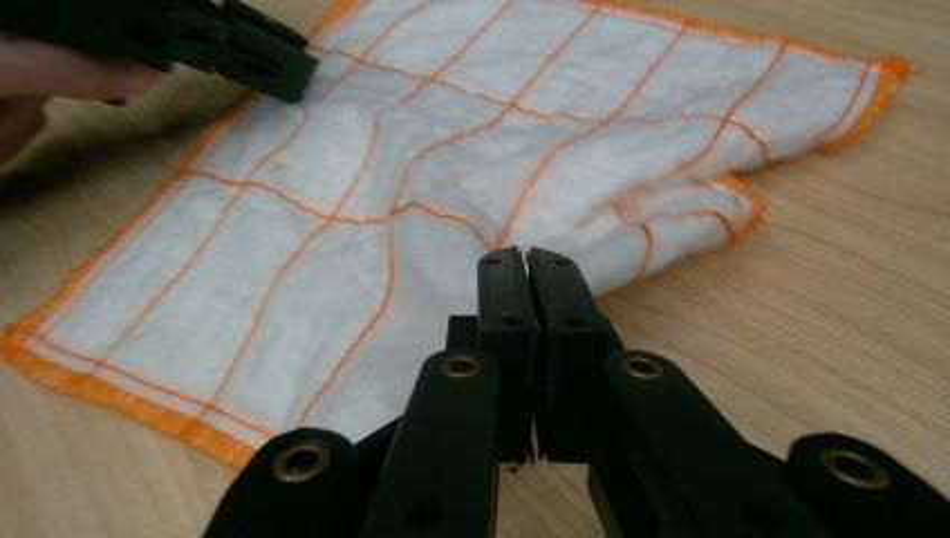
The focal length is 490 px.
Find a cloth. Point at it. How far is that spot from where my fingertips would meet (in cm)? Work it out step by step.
Where the fingertips would meet: at (512, 297), depth ~ 11.2 cm
Cloth: at (339, 225), depth ~ 18.5 cm
Forward = object depth - fingertip depth = 18.5 - 11.2 = 7.3 cm
Right of the fingertips ~ -6.0 cm
Down from the fingertips ~ -2.3 cm
Distance = sqrt(forward**2 + right**2 + down**2) = sqrt(7.3**2 + (-6.0)**2 + (-2.3)**2) = 9.7 cm
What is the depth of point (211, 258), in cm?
18.1
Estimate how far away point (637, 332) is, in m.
0.149
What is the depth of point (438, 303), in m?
0.152
